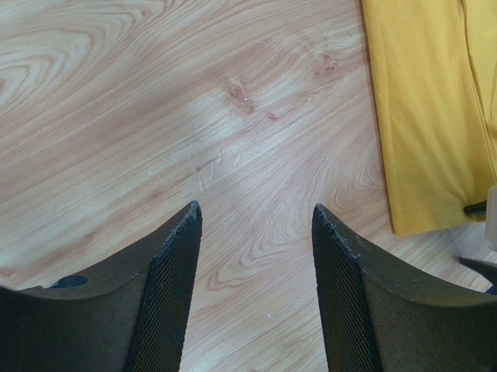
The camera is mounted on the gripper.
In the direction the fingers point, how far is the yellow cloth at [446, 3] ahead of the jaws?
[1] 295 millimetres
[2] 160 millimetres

1

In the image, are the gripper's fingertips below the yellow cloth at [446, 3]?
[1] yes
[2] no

1

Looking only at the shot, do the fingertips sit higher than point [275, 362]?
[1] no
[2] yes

2

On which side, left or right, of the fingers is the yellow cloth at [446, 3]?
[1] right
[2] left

1

